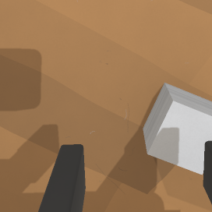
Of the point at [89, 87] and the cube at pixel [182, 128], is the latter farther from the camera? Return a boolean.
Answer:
false
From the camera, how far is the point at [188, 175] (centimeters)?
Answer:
I'd estimate 22.3 centimeters.
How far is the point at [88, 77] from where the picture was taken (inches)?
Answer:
About 7.9 inches.
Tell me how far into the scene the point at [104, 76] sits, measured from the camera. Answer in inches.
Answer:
I'd say 7.9 inches.
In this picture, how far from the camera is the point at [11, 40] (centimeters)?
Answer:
I'd say 19.5 centimeters.
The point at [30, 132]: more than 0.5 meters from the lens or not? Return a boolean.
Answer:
false
